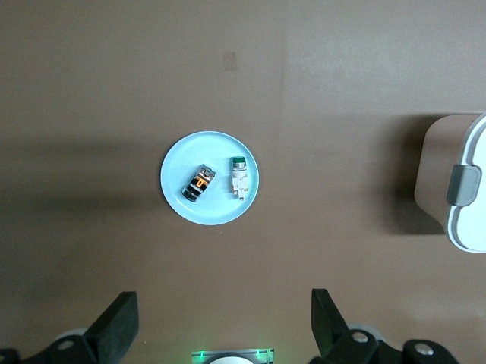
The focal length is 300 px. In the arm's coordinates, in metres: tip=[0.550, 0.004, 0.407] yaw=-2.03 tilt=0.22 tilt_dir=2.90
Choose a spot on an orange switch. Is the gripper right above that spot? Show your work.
Orange switch: at (198, 183)
Going straight down, the gripper lands at: (228, 153)
Gap right in the image ≈ -0.057 m
Gap up in the image ≈ -0.049 m
Image right, in the arm's axes = (cos(yaw), sin(yaw)) = (cos(-2.03), sin(-2.03)) = (-0.443, -0.896)
Image up, in the arm's axes = (-sin(yaw), cos(yaw)) = (0.896, -0.443)
Move = gap right × image right + gap up × image up = -0.057 × (-0.443, -0.896) + (-0.049) × (0.896, -0.443) = (-0.019, 0.073) m
Goal = tip + move = (0.550, 0.004) + (-0.019, 0.073) = (0.531, 0.077) m
Length of the move = √((-0.019)² + 0.073²) = 0.075 m
Lined up (within 0.02 m)? 0.075 ≥ 0.02, so no
